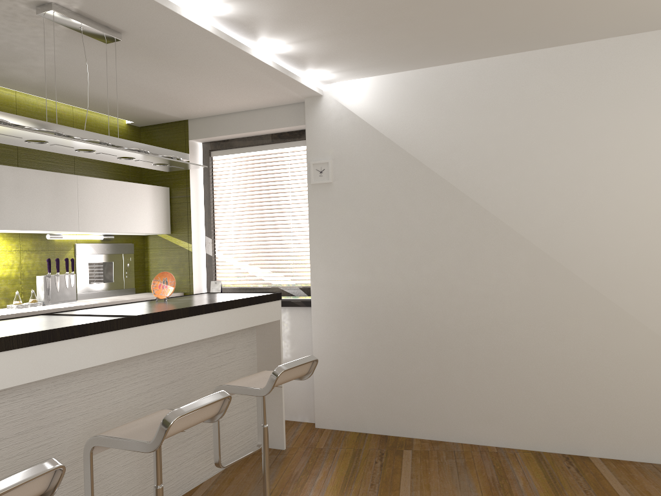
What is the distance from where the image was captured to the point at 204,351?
3647 mm

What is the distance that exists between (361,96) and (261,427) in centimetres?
261

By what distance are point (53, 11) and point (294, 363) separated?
82.7 inches

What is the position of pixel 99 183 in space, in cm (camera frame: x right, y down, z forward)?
(-184, -52, 455)

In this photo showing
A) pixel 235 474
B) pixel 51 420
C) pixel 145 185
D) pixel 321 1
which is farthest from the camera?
pixel 145 185

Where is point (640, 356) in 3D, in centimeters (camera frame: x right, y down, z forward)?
(199, 69, 368)

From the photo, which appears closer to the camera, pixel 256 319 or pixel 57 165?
pixel 256 319

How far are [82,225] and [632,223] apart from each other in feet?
12.8

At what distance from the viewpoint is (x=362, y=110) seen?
14.6ft

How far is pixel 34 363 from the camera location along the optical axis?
2291 millimetres

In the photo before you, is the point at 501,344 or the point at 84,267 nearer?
the point at 501,344

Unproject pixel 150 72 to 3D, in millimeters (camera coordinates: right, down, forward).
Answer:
(-1211, -1185, 3855)

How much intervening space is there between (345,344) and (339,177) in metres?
1.32

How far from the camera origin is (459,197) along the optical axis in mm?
4143

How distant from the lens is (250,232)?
522cm

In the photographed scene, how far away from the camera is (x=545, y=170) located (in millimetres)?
3905

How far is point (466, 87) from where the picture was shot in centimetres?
411

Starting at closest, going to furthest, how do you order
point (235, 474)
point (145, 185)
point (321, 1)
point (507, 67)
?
point (321, 1), point (235, 474), point (507, 67), point (145, 185)

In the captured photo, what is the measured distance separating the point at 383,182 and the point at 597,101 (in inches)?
61.2

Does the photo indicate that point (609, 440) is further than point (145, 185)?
No

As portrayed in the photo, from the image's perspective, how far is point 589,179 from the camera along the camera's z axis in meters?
3.79

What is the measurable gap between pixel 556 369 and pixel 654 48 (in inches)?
85.2

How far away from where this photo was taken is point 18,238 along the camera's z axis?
426cm
